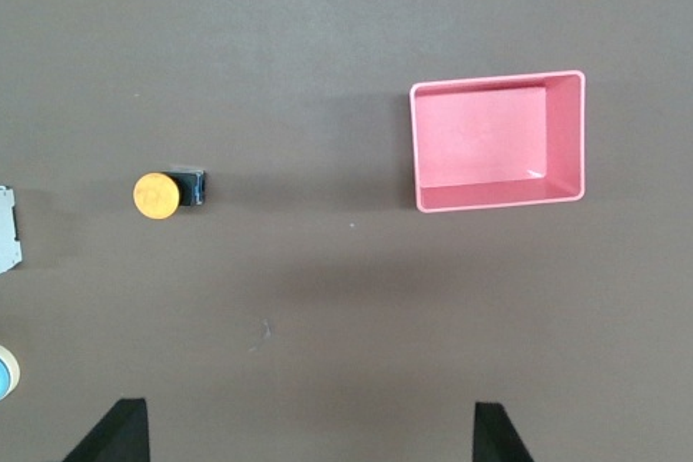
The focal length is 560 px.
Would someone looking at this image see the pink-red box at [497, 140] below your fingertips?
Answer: No.
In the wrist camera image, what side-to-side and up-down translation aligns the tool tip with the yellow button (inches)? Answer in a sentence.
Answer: The alignment correction needed for the yellow button in the tool frame is 5.9 in left and 1.6 in up.
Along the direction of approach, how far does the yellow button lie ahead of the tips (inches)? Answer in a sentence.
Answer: Along the gripper's pointing direction, the yellow button lies ahead of the fingertips by 12.0 in.
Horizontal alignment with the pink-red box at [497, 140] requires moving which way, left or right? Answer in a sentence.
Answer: With respect to the fingers, the pink-red box is located on the right.
